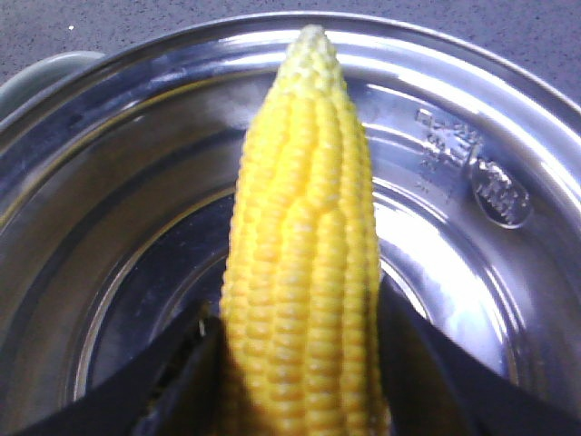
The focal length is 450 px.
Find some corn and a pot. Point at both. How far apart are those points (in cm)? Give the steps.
Corn: pixel (301, 276), depth ≈ 10.5 cm
Pot: pixel (120, 159), depth ≈ 18.1 cm
Gap across the image ≈ 7.9 cm
Depth gap = 18.1 - 10.5 = 7.6 cm
Distance = sqrt(gap across the image^2 + depth gap^2) = sqrt(7.9^2 + 7.6^2) = 11.0 cm
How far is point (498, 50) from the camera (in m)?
0.33
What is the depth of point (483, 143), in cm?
15.8
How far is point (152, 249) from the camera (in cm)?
20.5
